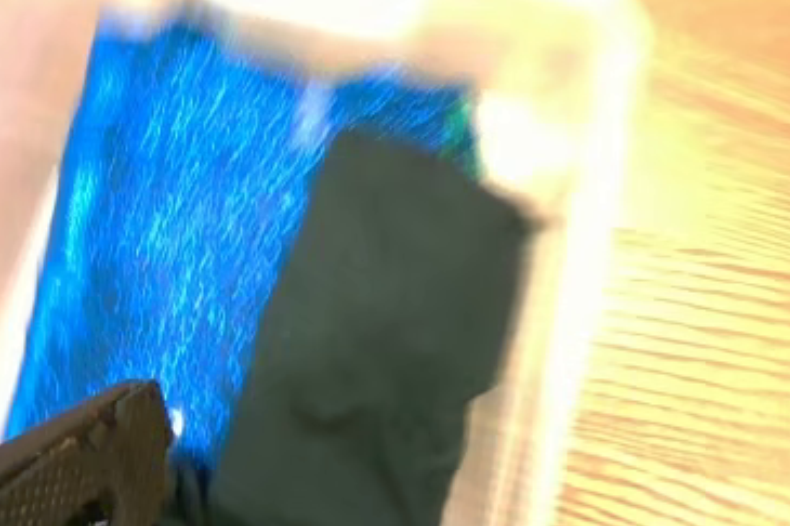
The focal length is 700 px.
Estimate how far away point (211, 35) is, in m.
0.342
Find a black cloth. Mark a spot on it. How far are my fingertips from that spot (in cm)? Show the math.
Where the fingertips would meet: pixel (490, 422), depth ≈ 9.5 cm
Black cloth: pixel (395, 295), depth ≈ 30.4 cm
Ahead = object depth − fingertip depth = 30.4 − 9.5 = 20.9 cm
Right of the fingertips ≈ -4.2 cm
Down from the fingertips ≈ 2.2 cm
Total distance = √(ahead² + right² + down²) = √(20.9² + (-4.2)² + 2.2²) = 21.4 cm
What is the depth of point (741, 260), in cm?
40.1
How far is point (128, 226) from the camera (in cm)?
31.1
